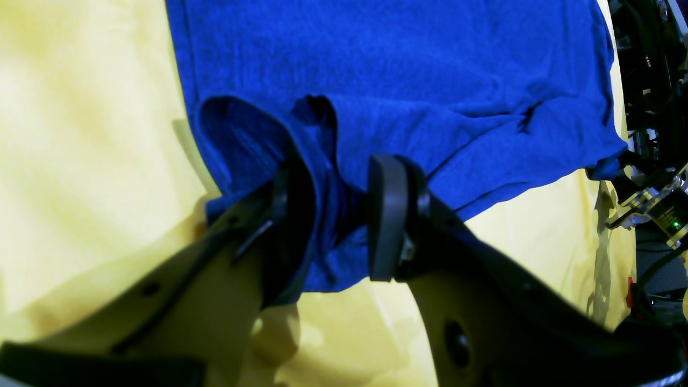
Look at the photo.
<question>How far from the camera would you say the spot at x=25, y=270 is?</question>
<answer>88 mm.</answer>
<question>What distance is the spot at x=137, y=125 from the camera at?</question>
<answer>109 mm.</answer>
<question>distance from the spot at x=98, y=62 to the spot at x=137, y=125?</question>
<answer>25 mm.</answer>
